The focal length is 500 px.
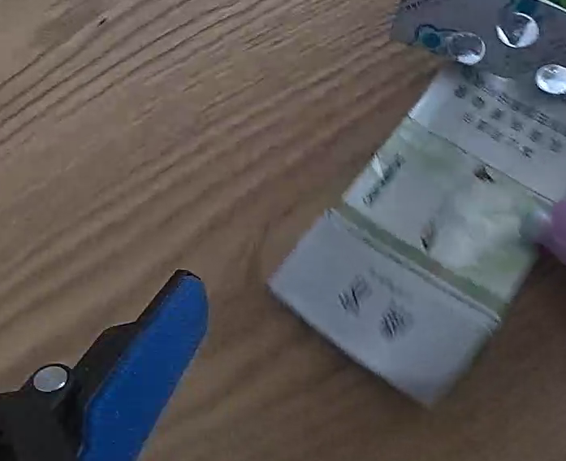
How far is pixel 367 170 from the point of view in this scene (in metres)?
0.143

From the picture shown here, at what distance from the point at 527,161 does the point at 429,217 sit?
0.116 feet

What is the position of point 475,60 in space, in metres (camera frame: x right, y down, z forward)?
(0.057, -0.051, 0.136)

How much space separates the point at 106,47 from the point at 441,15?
0.136m

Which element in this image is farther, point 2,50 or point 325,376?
point 2,50

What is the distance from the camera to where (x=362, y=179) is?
0.468 feet

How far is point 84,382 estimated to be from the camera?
3.20 inches

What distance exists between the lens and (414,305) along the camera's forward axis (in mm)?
128

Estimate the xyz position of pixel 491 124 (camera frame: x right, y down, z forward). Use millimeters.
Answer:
(63, -31, 141)

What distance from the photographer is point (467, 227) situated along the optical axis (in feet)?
0.433

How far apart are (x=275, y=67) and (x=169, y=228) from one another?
68mm

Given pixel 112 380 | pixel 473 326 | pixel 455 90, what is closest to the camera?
pixel 112 380

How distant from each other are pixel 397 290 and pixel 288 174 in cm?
5.4

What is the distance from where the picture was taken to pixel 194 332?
115 mm

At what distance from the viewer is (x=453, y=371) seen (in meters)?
0.121

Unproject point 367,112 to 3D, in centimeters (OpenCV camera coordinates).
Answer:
(2.8, -3.9, 16.3)

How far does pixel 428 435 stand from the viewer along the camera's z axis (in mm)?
131

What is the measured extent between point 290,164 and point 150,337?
84mm

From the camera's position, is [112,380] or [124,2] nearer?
[112,380]

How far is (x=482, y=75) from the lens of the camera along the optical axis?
14.6 centimetres

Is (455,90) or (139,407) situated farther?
(455,90)

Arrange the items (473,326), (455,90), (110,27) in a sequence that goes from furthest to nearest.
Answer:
1. (110,27)
2. (455,90)
3. (473,326)

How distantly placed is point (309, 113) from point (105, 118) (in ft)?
0.259
